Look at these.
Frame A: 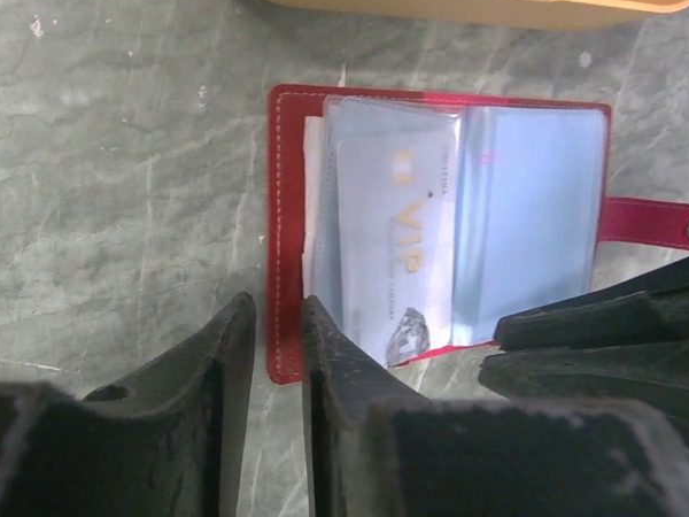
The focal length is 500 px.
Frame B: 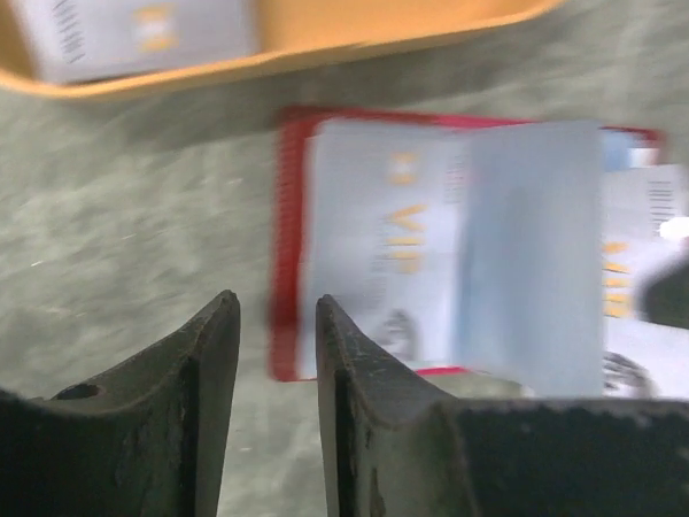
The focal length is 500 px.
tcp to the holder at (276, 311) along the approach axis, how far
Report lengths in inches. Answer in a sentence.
The gripper's remaining advance to be level with the holder at (276, 311) is 0.7 inches.
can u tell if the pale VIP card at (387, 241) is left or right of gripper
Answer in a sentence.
In the photo, the pale VIP card at (387, 241) is found to the right of the gripper.
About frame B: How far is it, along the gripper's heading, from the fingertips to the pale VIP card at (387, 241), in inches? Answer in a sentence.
Depth-wise, along the approach, the pale VIP card at (387, 241) lies in front of the fingers by 1.4 inches.
